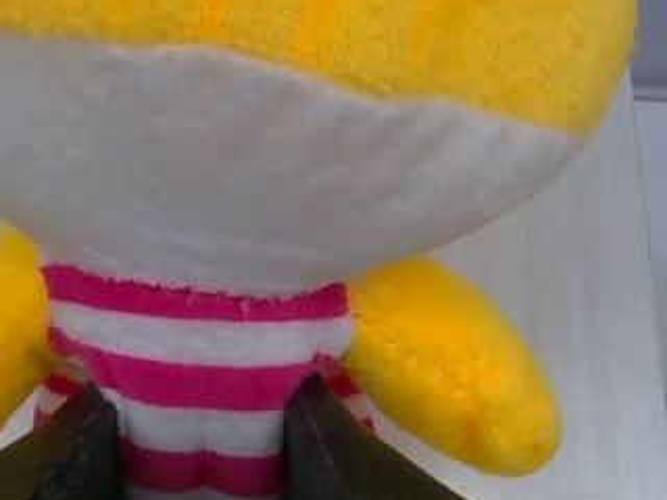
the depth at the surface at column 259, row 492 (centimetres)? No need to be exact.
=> 11 cm
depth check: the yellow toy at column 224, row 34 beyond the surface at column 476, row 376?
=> No
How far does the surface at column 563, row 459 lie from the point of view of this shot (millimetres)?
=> 199 mm
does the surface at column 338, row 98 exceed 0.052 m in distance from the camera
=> Yes
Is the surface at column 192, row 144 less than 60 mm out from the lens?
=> No
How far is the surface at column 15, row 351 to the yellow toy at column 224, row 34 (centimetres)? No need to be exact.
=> 6 cm
